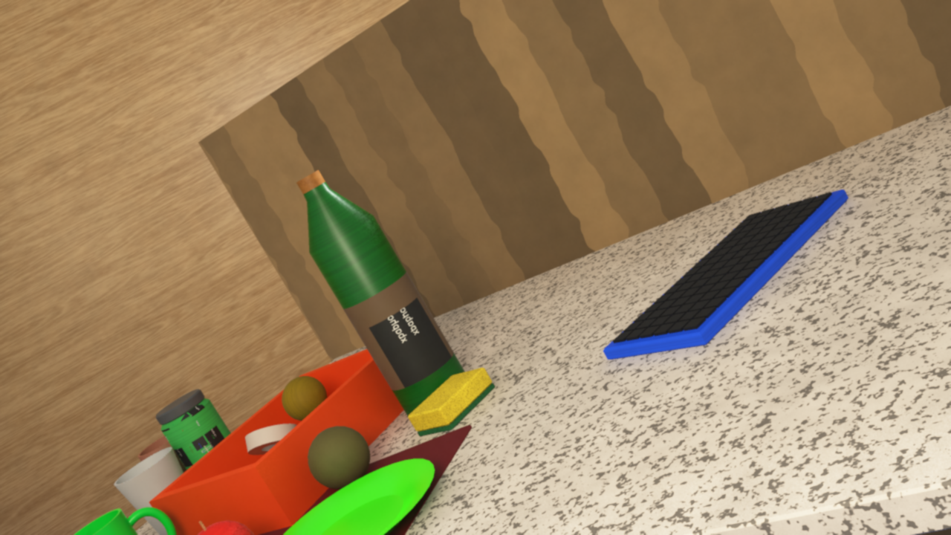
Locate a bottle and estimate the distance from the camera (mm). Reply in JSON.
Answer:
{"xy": [377, 295], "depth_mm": 1120}

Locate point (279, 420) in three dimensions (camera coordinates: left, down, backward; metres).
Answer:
(0.262, 0.206, -1.298)

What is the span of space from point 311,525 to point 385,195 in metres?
0.75

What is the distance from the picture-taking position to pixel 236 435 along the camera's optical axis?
123.7 cm

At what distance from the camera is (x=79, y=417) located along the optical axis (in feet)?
10.53

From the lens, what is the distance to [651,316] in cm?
98.2

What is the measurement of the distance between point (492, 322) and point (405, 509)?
56.8 cm

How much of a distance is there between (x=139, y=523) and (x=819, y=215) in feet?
9.37

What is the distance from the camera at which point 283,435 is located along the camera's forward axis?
1158 mm

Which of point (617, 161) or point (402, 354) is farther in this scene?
point (617, 161)

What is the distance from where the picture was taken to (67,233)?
126.08 inches

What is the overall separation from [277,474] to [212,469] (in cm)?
19.9

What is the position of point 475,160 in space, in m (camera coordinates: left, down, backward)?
(-0.001, -0.166, -1.501)

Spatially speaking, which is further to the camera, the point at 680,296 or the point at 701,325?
the point at 680,296

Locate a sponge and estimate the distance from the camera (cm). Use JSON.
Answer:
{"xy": [451, 402], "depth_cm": 105.1}

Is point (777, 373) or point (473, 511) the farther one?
point (473, 511)

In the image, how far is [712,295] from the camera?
943 mm

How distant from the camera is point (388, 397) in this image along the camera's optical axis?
3.937 ft

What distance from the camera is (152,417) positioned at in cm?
328.4
